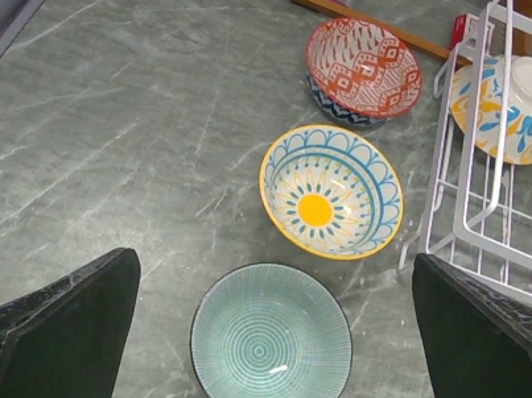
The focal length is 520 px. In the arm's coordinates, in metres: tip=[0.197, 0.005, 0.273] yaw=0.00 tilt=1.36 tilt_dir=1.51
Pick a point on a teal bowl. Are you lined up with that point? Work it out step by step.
Teal bowl: at (271, 348)
Going straight down, the gripper lands at: (177, 386)
Error right in the picture ≈ 0.066 m
Error up in the picture ≈ 0.029 m
Picture right, in the arm's axes = (cos(yaw), sin(yaw)) = (cos(0.00), sin(0.00)) = (1.000, 0.000)
Picture up, in the arm's axes = (-sin(yaw), cos(yaw)) = (0.000, 1.000)
Move = error right × picture right + error up × picture up = 0.066 × (1.000, 0.000) + 0.029 × (0.000, 1.000) = (0.066, 0.029) m
New position = tip + move = (0.197, 0.005) + (0.066, 0.029) = (0.263, 0.034) m
Length of the move = √(0.066² + 0.029²) = 0.072 m
Lined up (within 0.02 m)? 0.072 ≥ 0.02, so no
